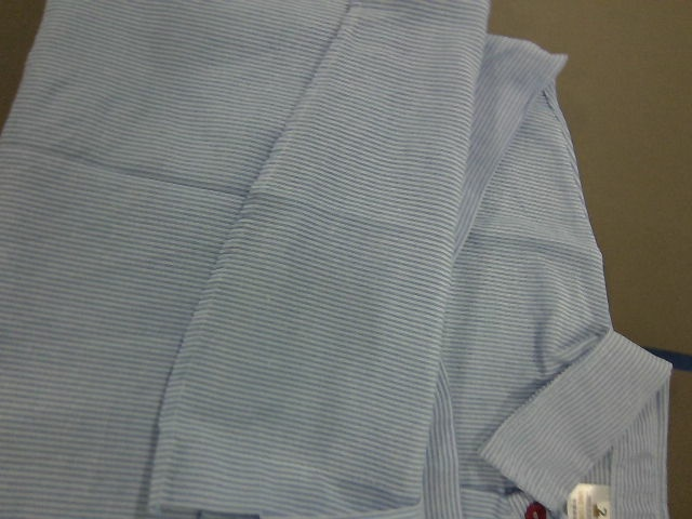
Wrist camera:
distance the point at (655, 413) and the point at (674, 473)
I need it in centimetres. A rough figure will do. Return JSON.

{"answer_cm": 3}

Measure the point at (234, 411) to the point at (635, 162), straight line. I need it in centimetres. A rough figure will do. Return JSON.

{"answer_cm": 28}

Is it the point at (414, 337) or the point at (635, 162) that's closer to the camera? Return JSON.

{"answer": "point at (414, 337)"}

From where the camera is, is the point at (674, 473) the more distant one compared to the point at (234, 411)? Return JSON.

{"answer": true}

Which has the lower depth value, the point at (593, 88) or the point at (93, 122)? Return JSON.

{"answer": "point at (93, 122)"}

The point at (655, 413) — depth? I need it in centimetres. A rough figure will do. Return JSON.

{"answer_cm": 28}

